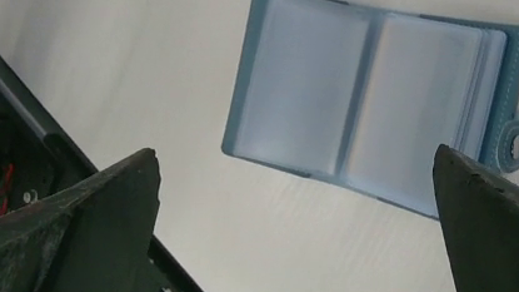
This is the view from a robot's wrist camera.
Is the card holder at x=374, y=100 leftward or rightward of the gripper?
Answer:
Right.
Tell me the distance from the viewpoint to the card holder at x=374, y=100. Roughly is fine. Say it as you would aloud.
Answer:
Ten inches.
